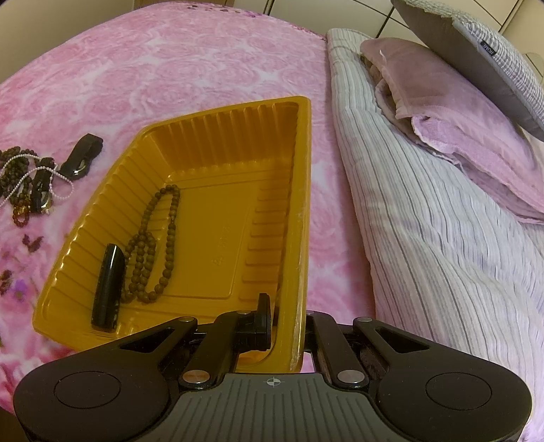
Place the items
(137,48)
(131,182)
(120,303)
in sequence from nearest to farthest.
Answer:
(120,303) < (131,182) < (137,48)

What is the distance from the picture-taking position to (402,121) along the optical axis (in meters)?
0.373

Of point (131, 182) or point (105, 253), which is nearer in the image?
point (105, 253)

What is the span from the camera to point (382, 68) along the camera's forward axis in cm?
45.7

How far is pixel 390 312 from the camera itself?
0.228 meters

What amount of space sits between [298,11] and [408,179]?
82.07 inches

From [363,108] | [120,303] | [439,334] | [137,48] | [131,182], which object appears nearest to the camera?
[439,334]

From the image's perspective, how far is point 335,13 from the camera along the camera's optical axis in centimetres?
155.7

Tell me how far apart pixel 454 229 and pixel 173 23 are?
0.965 meters

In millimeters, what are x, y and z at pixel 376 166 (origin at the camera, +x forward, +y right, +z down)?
(323, 138, -73)

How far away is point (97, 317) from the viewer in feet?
0.580

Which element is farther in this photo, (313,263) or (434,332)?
(313,263)

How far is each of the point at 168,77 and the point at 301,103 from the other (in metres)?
0.379

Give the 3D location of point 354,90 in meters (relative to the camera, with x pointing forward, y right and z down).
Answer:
(0.469, 0.164, -0.266)

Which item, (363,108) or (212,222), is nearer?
(212,222)

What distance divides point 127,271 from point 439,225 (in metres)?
0.323

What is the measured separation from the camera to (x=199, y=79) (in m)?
0.485

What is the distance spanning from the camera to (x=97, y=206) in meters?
0.214

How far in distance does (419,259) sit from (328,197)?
7.09 inches

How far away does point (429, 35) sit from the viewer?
0.368 m

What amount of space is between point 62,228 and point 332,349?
29.8 centimetres

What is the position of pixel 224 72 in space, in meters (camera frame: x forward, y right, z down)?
(0.528, -0.109, -0.343)

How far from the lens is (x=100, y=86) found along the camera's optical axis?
391 mm
